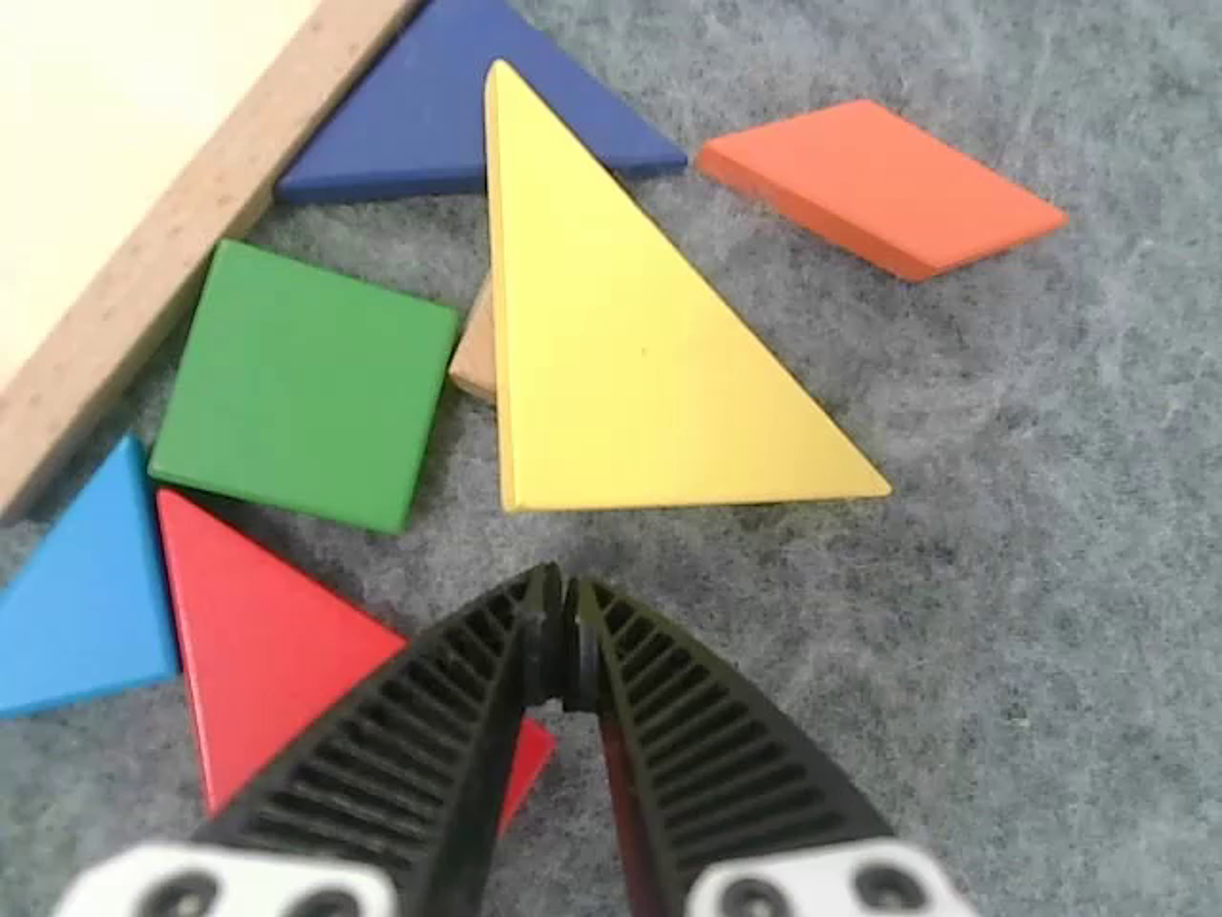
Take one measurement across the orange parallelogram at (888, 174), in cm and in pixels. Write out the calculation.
Physical size ~ 2.6 cm
Opposite edges: (847, 250), (916, 124)
Size in pixels = sqrt((916 - 847)**2 + (250 - 124)**2) = 144 px
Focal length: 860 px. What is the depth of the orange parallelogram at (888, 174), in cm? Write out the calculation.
Depth = focal length * physical size / size in pixels = 860 * 2.6 / 144 = 15.5 cm
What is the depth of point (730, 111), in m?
0.16
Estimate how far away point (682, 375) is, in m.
0.14
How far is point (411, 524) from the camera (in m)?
0.14
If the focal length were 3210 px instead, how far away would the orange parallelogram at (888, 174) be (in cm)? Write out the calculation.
Depth = focal length * physical size / size in pixels = 3210 * 2.6 / 144 = 58.0 cm
